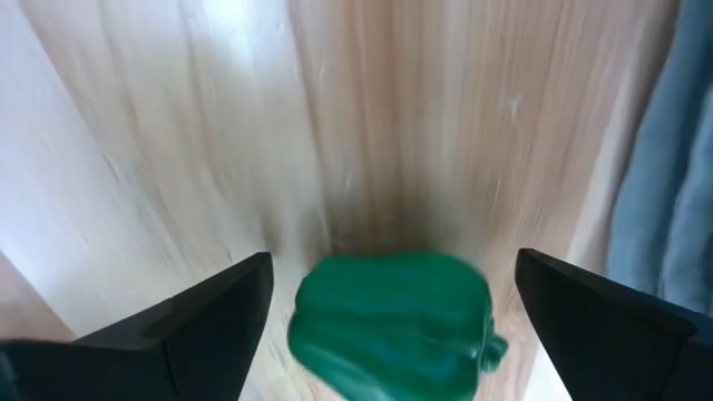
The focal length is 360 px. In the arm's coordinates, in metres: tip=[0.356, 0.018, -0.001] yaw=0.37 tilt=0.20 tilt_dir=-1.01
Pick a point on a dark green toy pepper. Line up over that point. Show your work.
Dark green toy pepper: pixel (389, 323)
Where the gripper would land: (393, 267)
Gap right in the image ~ -0.004 m
Gap up in the image ~ 0.001 m
Image right, in the arm's axes = (cos(yaw), sin(yaw)) = (cos(0.37), sin(0.37)) = (0.932, 0.362)
Image up, in the arm's axes = (-sin(yaw), cos(yaw)) = (-0.362, 0.932)
Move = gap right * image right + gap up * image up = -0.004 * (0.932, 0.362) + 0.001 * (-0.362, 0.932) = (-0.004, -0.001) m
Target = tip + move = (0.356, 0.018) + (-0.004, -0.001) = (0.352, 0.017) m
Length of the move = sqrt((-0.004)**2 + (-0.001)**2) = 0.004 m
Already lined up (within 0.02 m)? 0.004 < 0.02, so yes
